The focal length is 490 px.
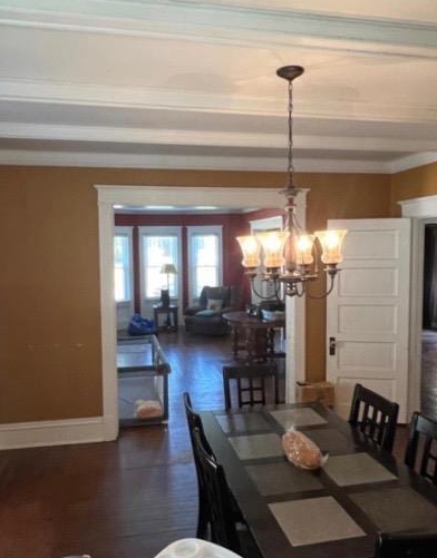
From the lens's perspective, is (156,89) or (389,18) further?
(156,89)

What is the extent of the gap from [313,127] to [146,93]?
1343mm

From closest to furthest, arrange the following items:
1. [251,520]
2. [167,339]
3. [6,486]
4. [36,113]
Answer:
[251,520] < [36,113] < [6,486] < [167,339]

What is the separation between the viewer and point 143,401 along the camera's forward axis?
5.44 m

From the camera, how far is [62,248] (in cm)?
471

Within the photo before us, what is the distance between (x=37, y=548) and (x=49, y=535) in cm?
15

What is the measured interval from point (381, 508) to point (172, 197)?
352cm

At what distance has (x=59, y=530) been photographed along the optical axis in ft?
10.6

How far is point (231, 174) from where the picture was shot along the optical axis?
199 inches

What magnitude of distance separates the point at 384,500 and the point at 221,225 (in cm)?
952

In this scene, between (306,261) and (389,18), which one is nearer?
(389,18)

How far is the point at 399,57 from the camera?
91.3 inches

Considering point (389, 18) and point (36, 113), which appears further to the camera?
point (36, 113)

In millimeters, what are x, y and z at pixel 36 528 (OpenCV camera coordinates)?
(-1239, 1697, 3276)

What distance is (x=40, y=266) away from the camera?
4664 millimetres

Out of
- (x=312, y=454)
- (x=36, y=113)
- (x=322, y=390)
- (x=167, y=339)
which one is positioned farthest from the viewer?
(x=167, y=339)

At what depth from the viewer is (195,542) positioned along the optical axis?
5.79 feet

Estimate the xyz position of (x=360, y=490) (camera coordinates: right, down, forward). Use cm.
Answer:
(65, 97, 222)

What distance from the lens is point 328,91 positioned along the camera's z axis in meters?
2.88

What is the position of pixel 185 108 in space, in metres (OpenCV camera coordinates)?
(-0.19, -1.00, 2.95)

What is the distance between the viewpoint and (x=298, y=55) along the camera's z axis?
7.61 ft

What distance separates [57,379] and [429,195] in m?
3.97

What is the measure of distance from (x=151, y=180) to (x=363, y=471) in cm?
341
